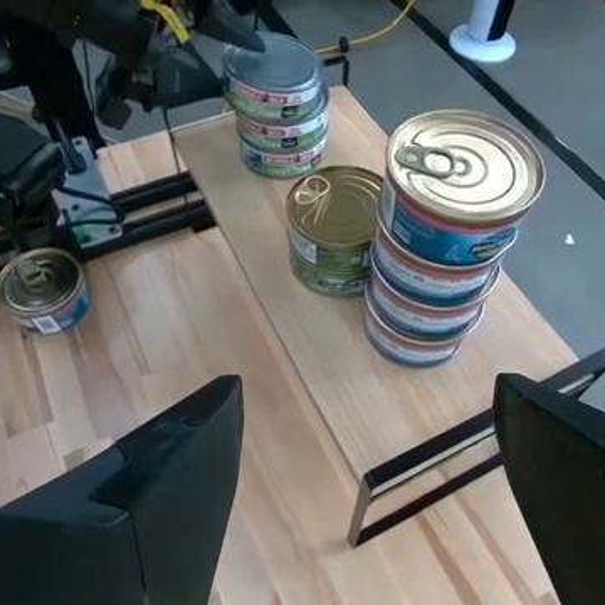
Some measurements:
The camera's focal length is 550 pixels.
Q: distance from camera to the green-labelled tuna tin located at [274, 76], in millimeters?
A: ~453 mm
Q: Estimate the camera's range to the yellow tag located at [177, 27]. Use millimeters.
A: ~399 mm
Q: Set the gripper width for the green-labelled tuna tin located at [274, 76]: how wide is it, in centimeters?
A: ~8.2 cm
